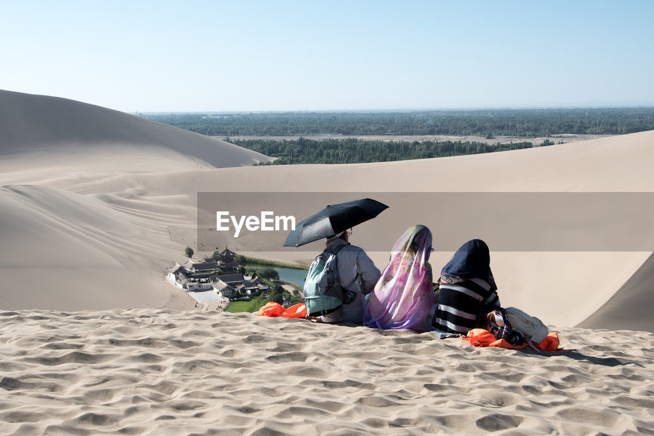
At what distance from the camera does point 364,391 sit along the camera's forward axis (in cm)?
386

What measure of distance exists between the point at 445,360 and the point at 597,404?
3.72 feet

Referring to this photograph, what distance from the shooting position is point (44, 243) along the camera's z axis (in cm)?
1655

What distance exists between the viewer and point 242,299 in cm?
1681

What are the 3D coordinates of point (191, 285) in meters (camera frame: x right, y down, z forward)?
(-3.98, 1.97, 17.79)

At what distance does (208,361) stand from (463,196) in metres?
20.2

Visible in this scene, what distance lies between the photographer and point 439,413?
3.50 meters

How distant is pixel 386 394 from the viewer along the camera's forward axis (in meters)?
3.81

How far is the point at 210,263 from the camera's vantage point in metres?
19.2

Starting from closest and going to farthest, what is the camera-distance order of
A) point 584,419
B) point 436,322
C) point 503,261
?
1. point 584,419
2. point 436,322
3. point 503,261

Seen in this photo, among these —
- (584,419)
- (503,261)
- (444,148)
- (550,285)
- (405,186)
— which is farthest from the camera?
(444,148)

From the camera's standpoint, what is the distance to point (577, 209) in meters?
17.2

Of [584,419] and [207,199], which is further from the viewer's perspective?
[207,199]

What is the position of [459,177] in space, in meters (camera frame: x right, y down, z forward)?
(5.75, -1.74, 26.58)

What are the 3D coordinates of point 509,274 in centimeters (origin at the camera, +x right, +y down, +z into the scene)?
(440, 137, 1481)

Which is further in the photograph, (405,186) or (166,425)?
(405,186)

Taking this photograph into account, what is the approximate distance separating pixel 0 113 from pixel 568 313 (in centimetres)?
7019

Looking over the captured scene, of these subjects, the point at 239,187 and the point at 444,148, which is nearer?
the point at 239,187

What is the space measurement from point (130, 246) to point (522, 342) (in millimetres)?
18636

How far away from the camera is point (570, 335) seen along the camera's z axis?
663cm

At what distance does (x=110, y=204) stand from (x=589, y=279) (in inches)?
984

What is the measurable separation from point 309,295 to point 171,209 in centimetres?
2702

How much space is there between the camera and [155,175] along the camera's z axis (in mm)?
40785
